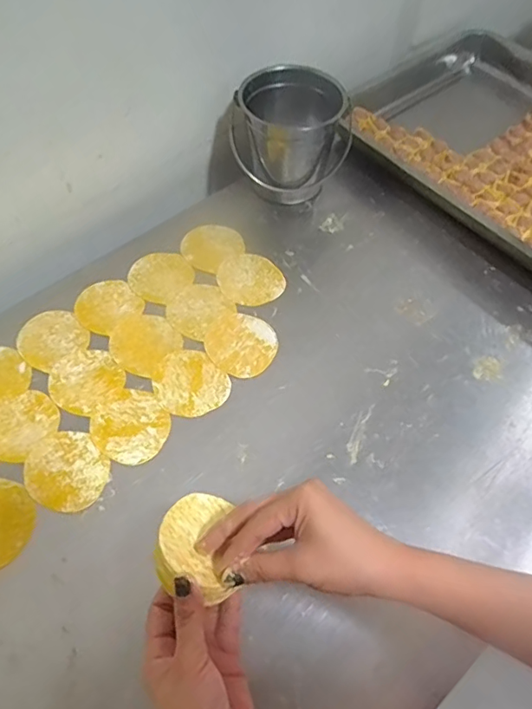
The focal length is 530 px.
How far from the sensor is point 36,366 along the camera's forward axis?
0.597 metres

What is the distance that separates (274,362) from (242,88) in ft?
1.162

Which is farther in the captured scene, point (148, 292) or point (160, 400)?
point (148, 292)

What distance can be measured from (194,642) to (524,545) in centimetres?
33.6

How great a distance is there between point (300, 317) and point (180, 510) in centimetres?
30.2

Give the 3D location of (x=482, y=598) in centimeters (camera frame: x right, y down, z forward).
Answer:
(13.0, 14.7, 31.8)

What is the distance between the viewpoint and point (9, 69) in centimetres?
56.1

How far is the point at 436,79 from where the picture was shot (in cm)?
99.6

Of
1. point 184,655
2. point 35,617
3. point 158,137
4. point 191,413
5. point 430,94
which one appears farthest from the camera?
point 430,94

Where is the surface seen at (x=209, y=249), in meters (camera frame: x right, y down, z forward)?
(-0.075, -0.140, 0.701)

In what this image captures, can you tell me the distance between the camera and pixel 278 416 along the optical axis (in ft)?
1.885

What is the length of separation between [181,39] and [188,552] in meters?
0.641

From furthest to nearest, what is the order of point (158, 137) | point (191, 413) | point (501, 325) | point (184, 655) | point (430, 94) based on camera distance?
point (430, 94) > point (158, 137) > point (501, 325) > point (191, 413) > point (184, 655)

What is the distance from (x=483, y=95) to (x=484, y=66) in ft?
0.171

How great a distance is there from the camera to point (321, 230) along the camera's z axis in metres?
0.725

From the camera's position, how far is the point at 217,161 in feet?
2.510

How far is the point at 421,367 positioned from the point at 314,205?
0.947 feet

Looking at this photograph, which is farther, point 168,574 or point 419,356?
point 419,356

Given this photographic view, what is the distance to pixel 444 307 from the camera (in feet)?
2.149

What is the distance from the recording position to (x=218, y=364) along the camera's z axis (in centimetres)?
60.5

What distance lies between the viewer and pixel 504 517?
52.0cm

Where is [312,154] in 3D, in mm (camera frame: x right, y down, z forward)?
(60, -259, 687)

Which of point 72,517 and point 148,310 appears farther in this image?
point 148,310
